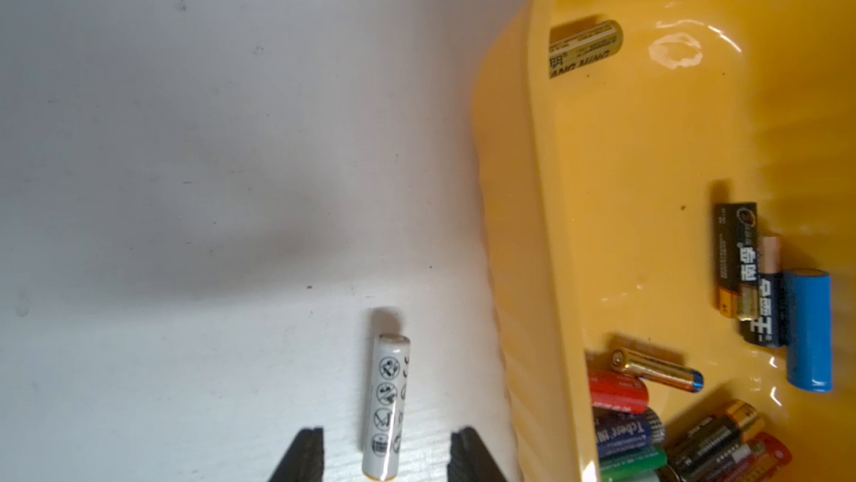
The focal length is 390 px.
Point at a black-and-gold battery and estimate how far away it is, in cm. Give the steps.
Pixel: (635, 364)
Endpoints: (611, 357), (703, 383)
Apparent size = √((703 - 611)² + (383 - 357)²) = 96 px
Real size ≈ 4.2 cm
Depth = focal length × real size / apparent size = 390 × 4.2 / 96 = 17.1 cm
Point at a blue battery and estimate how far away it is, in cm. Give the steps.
Pixel: (805, 282)
Endpoints: (807, 269), (810, 391)
Apparent size = √((810 - 807)² + (391 - 269)²) = 122 px
Real size ≈ 5.0 cm
Depth = focal length × real size / apparent size = 390 × 5.0 / 122 = 16.0 cm
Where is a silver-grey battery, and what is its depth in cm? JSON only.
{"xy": [392, 344], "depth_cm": 14.5}
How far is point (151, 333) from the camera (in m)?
0.139
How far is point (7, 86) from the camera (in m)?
0.129
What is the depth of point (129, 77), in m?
0.136
